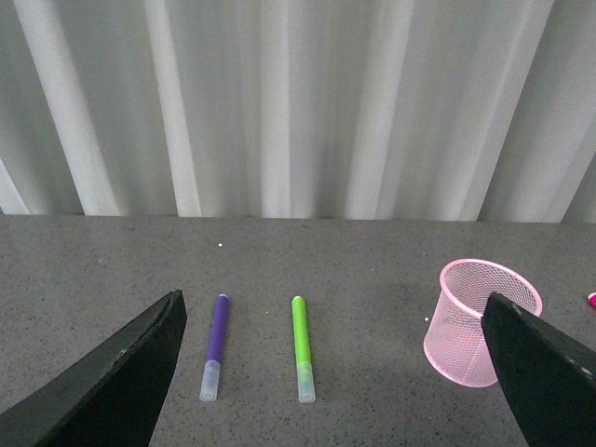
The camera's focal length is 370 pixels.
Left/right offset of the cup at (460,358) with respect to the end effector, in cm? A rough figure will do. Don't use digits. -> Right: fifteen centimetres
What advance is still needed to bring the fingertips level with the purple pen at (217,339), in cm? A rough figure will do. Don't use digits. -> Twenty-one centimetres
Is the target, the purple pen at (217,339), left or right of where the fingers are? -> Left
how far forward must the claw go to be level with the cup at (460,358)
(Unit: cm) A rough figure will do. Don't use digits. -> Seventeen centimetres
In the gripper's frame of reference, is the cup at (460,358) up or down from the jaws' axis, and how much, in cm? A rough figure will do. Don't use digits. -> Down: twenty-two centimetres
